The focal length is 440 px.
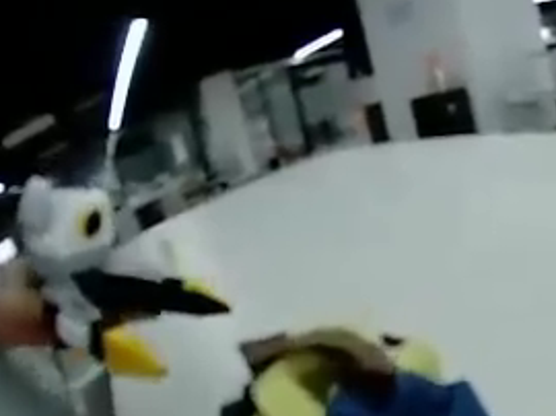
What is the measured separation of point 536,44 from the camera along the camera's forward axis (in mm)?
2782

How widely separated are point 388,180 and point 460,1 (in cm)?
217.9

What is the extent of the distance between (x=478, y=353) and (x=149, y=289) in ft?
0.92

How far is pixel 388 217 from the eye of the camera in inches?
28.59

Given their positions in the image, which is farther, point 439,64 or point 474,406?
point 439,64

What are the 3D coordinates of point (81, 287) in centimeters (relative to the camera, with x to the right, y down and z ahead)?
(-17.3, 5.5, 34.0)

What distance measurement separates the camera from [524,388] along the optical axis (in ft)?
0.77

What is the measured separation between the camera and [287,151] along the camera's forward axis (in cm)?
645.8

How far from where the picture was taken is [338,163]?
1582 millimetres

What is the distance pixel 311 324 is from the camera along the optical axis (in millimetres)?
446

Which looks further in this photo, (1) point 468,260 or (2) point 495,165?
(2) point 495,165

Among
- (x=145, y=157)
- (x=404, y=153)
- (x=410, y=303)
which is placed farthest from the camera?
(x=145, y=157)

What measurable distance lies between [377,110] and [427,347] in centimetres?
347.3

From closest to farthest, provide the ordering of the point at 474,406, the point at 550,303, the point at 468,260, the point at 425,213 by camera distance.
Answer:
the point at 474,406 → the point at 550,303 → the point at 468,260 → the point at 425,213

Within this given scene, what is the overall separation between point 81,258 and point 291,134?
6.23 m

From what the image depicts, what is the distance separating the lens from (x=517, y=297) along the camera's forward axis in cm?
34.1

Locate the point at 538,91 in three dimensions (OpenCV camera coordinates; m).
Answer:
(1.543, -0.806, 2.296)

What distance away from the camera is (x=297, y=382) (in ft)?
0.81

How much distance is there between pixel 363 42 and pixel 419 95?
761 millimetres

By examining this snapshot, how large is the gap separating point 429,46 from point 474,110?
0.59 metres

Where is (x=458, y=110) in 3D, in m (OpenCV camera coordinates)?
(1.111, -0.666, 2.583)

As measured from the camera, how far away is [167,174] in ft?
19.81

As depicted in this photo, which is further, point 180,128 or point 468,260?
point 180,128
